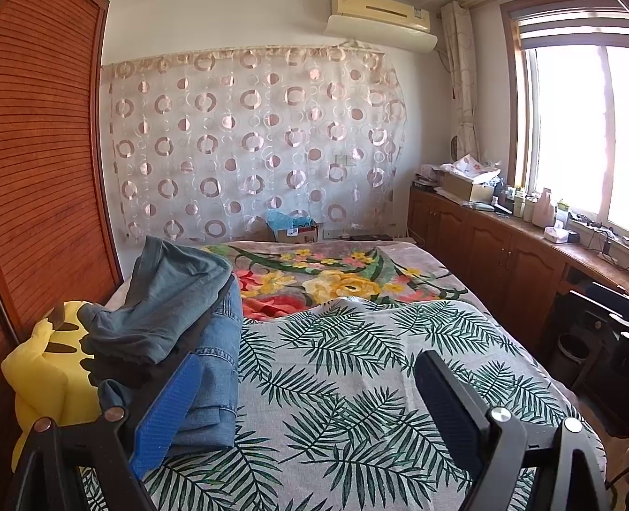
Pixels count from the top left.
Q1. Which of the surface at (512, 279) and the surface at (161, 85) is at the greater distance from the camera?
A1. the surface at (161, 85)

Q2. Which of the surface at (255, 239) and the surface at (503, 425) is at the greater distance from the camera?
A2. the surface at (255, 239)

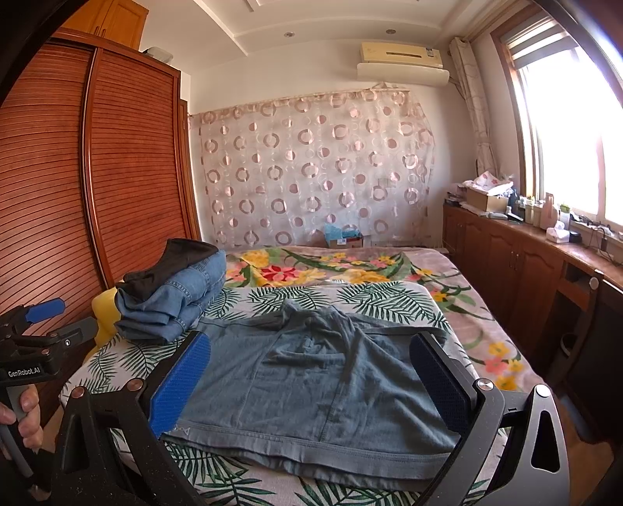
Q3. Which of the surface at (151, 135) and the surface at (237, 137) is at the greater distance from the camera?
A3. the surface at (237, 137)

